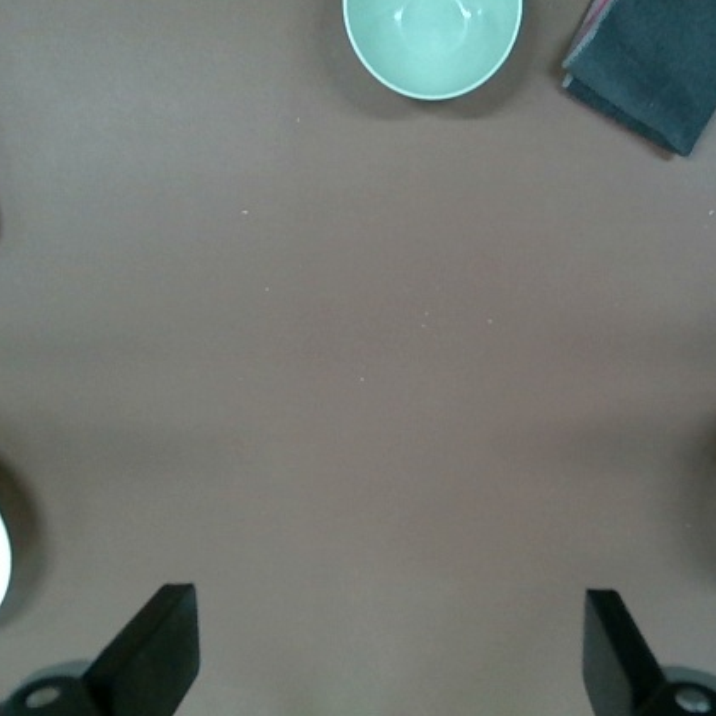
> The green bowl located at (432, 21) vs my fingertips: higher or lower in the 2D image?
Higher.
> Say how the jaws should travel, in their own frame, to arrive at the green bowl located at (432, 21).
Right by 0.9 cm / up by 26.8 cm / forward by 33.6 cm.
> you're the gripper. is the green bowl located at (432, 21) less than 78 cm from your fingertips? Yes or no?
Yes.
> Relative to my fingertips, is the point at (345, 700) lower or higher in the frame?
Lower.
